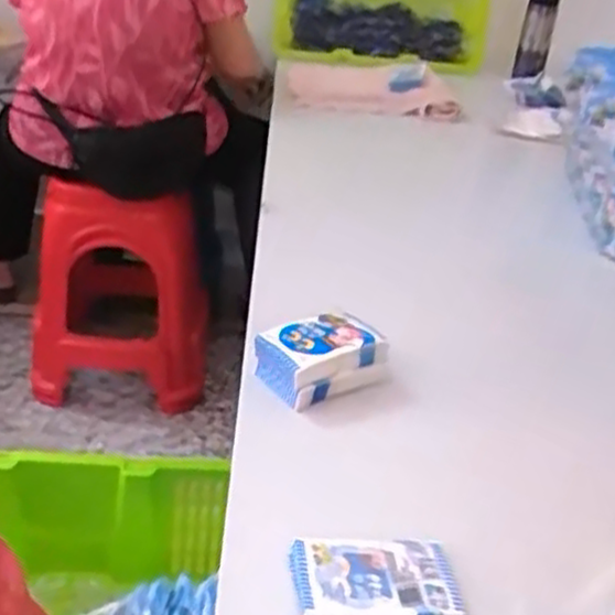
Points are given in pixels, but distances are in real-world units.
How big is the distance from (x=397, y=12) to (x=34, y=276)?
39.90 inches

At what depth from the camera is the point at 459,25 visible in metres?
1.667

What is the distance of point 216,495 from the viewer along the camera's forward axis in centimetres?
96.6

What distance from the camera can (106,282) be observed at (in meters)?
2.116

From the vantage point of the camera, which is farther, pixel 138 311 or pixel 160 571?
pixel 138 311

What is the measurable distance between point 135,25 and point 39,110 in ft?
0.829

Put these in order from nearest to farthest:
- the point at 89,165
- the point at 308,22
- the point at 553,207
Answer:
the point at 553,207, the point at 89,165, the point at 308,22

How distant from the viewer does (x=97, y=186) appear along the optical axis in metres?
1.476

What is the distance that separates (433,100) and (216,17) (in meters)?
0.409

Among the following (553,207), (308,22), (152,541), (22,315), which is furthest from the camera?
(22,315)

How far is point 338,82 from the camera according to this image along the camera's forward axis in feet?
5.321

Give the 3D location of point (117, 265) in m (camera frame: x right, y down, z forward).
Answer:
(-0.478, -0.107, 2.069)

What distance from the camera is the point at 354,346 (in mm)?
749

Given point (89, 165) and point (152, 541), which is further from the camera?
point (89, 165)

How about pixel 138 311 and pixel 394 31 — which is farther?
pixel 138 311

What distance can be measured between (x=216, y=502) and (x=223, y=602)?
0.453 metres

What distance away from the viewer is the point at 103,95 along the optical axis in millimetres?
1412

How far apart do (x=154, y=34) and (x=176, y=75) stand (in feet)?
0.240

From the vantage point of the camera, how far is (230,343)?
6.177 ft

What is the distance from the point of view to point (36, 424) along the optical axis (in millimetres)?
1743

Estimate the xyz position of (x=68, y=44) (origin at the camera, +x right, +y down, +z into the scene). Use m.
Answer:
(-0.392, -0.431, 1.358)

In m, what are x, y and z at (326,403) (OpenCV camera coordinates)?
(0.017, 0.087, 0.747)

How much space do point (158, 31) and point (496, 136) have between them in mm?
587
